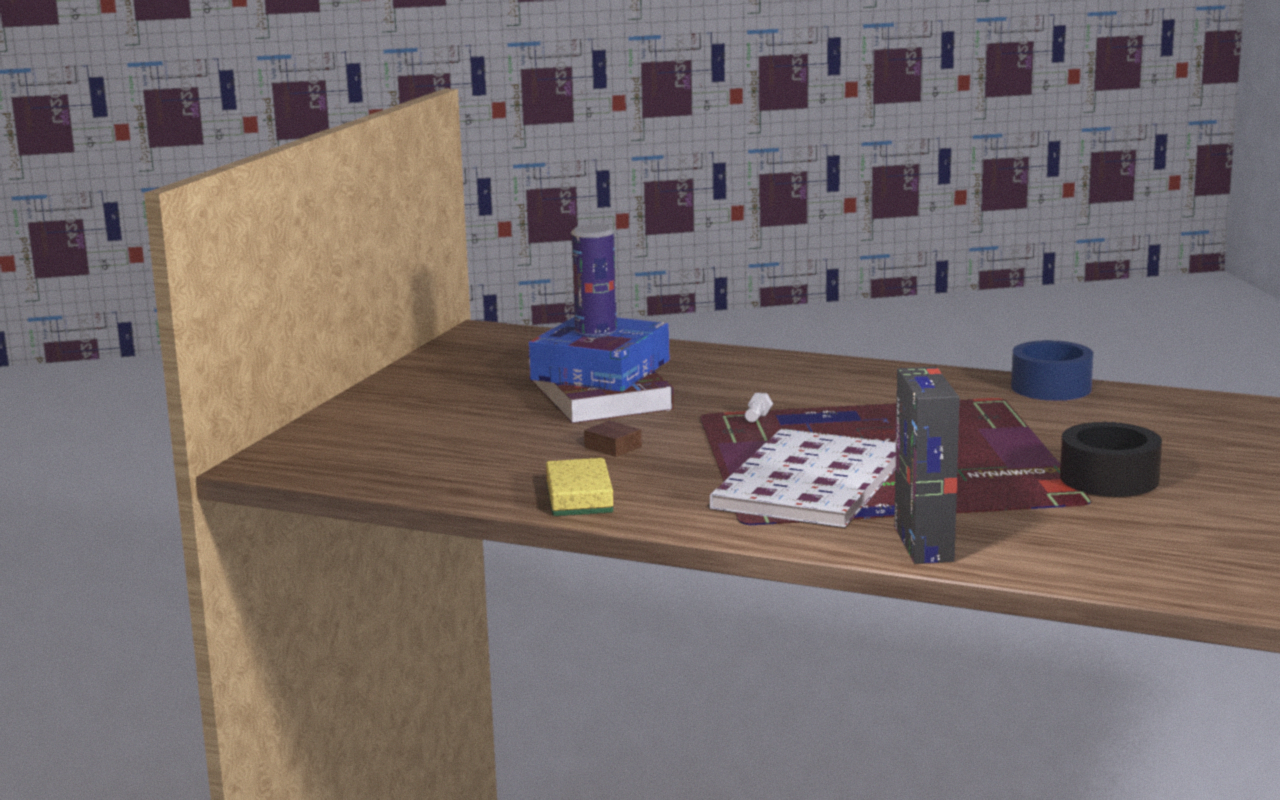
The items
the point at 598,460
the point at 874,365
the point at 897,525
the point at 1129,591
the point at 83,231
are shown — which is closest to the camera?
the point at 1129,591

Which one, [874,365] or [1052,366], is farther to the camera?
[874,365]

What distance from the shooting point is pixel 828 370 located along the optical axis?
2.511 meters

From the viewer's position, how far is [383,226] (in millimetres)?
2533

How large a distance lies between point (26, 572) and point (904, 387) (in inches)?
105.89

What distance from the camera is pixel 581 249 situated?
236.0 cm

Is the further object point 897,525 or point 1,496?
point 1,496

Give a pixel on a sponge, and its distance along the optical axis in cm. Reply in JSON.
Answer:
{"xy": [579, 487], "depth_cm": 205.9}

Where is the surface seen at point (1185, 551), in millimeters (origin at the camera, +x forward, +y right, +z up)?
(1923, 547, -152)

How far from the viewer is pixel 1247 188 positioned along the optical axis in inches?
233.38

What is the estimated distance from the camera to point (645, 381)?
238.7 centimetres

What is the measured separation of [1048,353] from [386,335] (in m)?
0.870

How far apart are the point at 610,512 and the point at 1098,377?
3325 mm

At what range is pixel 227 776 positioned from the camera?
2319 millimetres

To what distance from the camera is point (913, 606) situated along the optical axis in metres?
3.796

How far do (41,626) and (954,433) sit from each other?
248.7 cm

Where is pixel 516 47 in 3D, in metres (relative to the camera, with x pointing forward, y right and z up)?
(5.469, -0.352, 1.006)

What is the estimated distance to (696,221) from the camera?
18.809 feet
